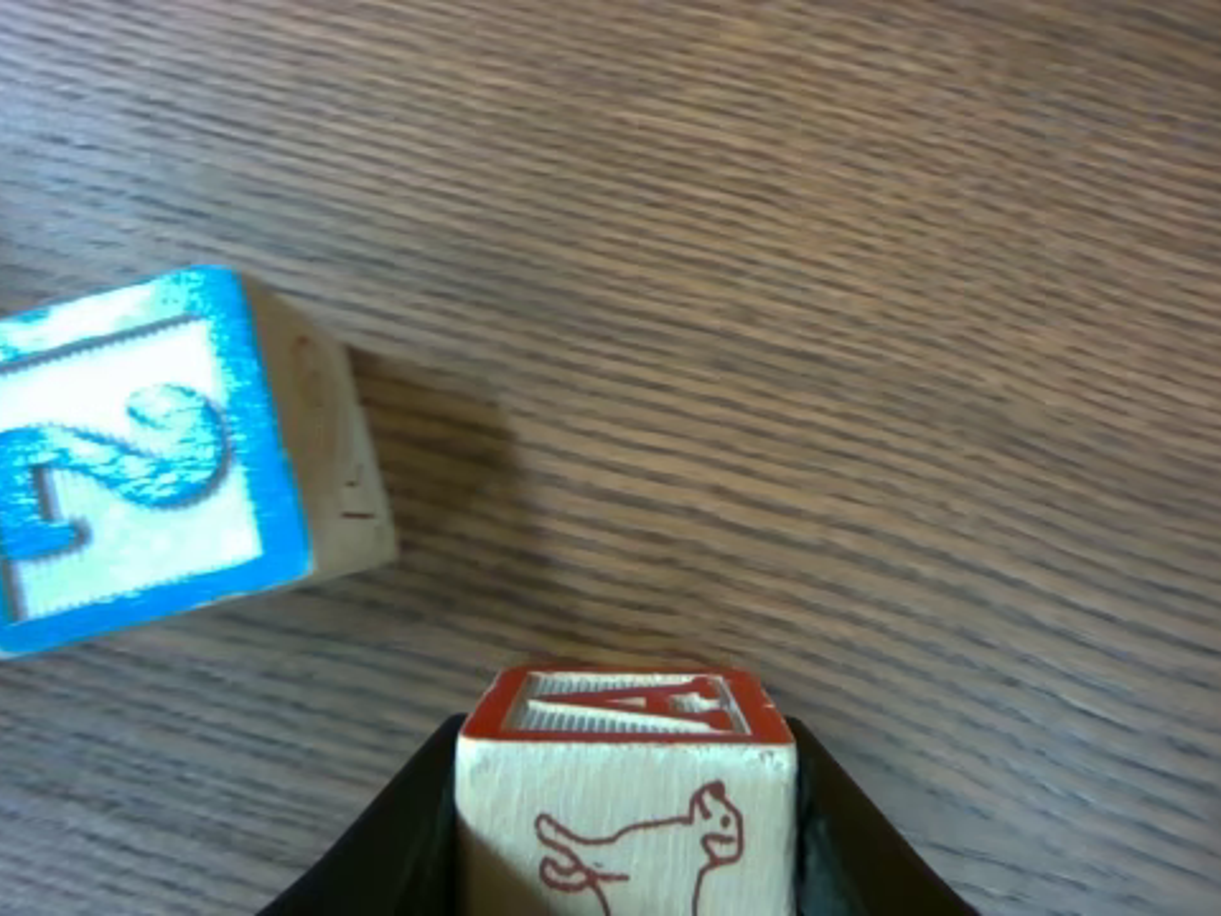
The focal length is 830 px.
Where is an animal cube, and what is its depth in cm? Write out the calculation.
Position in the image: (156, 446)
Edges: (113, 290), (192, 606)
Size in the image = √((192 − 113)² + (606 − 290)²) = 326 px
True size ≈ 2.9 cm
Depth = focal length × true size ÷ size in the image = 830 × 2.9 ÷ 326 = 7.4 cm
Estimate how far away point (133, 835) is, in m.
0.10
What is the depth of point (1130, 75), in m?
0.11
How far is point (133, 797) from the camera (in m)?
0.10
